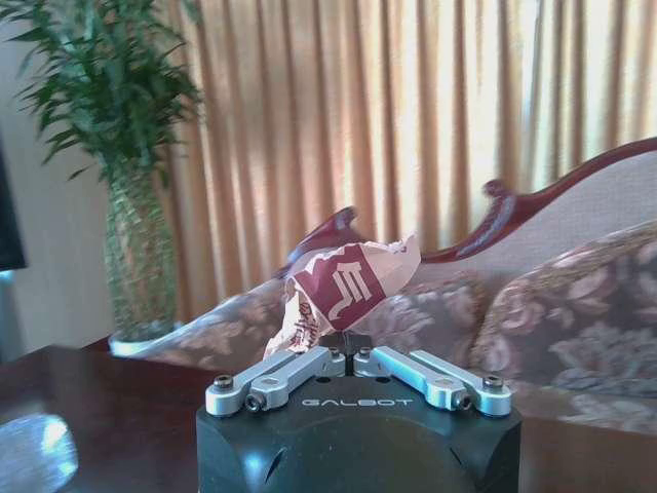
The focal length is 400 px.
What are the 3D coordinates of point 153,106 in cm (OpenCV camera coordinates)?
(-74.8, -62.7, 174.9)

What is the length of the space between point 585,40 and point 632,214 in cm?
93.1

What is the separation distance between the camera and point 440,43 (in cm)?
187.4

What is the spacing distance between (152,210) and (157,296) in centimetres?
43.5

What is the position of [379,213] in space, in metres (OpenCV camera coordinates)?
(0.293, -0.192, 2.138)

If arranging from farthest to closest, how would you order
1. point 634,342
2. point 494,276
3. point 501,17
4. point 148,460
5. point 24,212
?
point 24,212 > point 501,17 > point 494,276 > point 634,342 > point 148,460

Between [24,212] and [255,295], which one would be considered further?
[24,212]

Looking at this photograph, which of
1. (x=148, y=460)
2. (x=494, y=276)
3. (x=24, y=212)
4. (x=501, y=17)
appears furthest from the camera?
(x=24, y=212)

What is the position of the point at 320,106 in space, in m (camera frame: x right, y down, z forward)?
(-0.018, -0.768, 2.155)

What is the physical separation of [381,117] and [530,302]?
1.24 m

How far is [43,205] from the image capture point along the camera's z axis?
2301mm

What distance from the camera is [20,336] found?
219.3 cm

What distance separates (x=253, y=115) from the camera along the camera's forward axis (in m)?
2.31

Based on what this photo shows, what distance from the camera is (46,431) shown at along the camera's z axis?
315mm

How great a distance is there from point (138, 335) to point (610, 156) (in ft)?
6.90

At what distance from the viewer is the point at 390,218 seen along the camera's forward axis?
2126 mm

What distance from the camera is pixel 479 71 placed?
182.7 cm

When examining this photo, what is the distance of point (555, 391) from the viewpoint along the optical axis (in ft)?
3.58

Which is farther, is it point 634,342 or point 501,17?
point 501,17

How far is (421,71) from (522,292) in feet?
4.06

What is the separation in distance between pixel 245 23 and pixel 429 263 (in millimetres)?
1694

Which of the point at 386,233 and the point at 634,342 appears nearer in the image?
the point at 634,342

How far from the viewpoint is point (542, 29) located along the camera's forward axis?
1.72 metres
